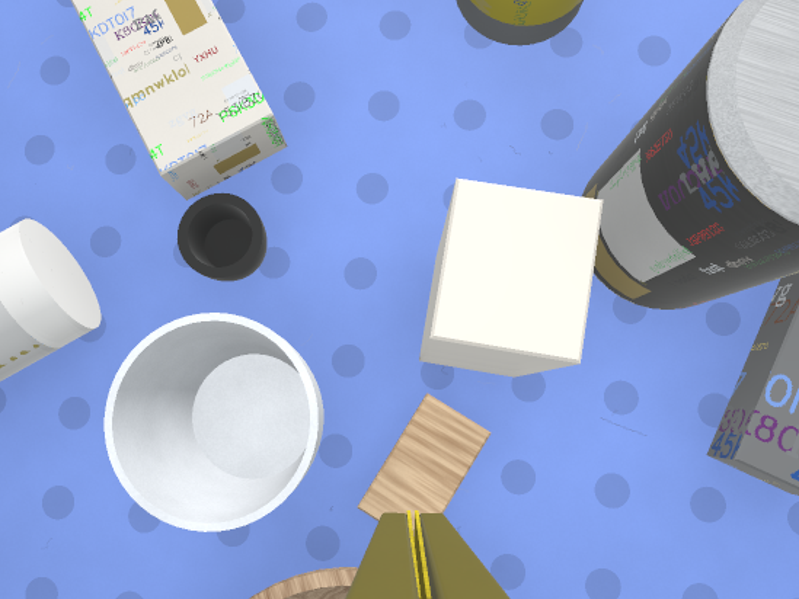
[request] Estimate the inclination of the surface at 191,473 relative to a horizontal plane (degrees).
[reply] 82 degrees
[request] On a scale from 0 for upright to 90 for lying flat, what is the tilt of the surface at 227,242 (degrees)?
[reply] 90 degrees
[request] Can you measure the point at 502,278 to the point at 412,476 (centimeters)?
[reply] 11.0 centimeters
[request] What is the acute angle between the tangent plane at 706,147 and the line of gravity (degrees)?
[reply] 0 degrees
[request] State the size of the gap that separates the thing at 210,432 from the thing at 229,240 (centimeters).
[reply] 2.4 centimeters
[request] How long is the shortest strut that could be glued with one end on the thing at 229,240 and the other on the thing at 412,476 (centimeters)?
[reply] 8.2 centimeters
